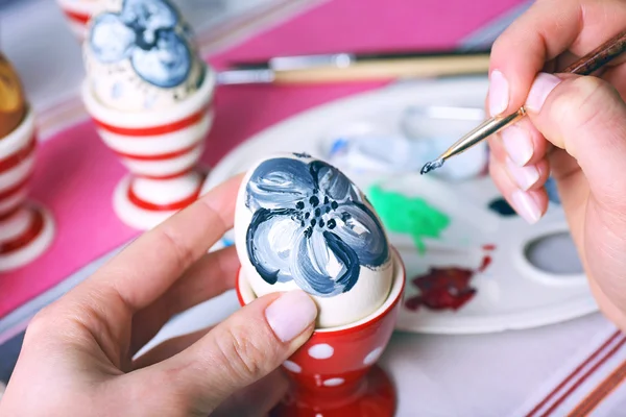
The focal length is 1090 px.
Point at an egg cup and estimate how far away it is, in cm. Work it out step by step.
Position in the image: (155, 153)
Edges: (139, 228), (208, 68)
Size in the image = sqrt((208 - 139)^2 + (228 - 68)^2) = 174 px
Actual size ≈ 7.0 cm
Distance = focal length * actual size / size in the image = 1090 * 7.0 / 174 = 43.9 cm
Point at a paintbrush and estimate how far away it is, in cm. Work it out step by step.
Position in the image: (357, 67)
Edges: (219, 73), (488, 60)
Size in the image = sqrt((488 - 219)^2 + (73 - 60)^2) = 269 px
Actual size ≈ 13.2 cm
Distance = focal length * actual size / size in the image = 1090 * 13.2 / 269 = 53.5 cm
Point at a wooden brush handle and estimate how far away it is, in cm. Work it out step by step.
Position in the image: (390, 70)
Edges: (275, 78), (488, 62)
Size in the image = sqrt((488 - 275)^2 + (78 - 62)^2) = 214 px
Actual size ≈ 10.4 cm
Distance = focal length * actual size / size in the image = 1090 * 10.4 / 214 = 53.0 cm
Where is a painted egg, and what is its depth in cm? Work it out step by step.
Position in the image: (312, 237)
Edges: (249, 170), (377, 308)
Size in the image = sqrt((377 - 249)^2 + (308 - 170)^2) = 188 px
Actual size ≈ 5.9 cm
Distance = focal length * actual size / size in the image = 1090 * 5.9 / 188 = 34.2 cm
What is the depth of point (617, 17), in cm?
39.8
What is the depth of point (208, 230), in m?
0.376
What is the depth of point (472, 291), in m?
0.407
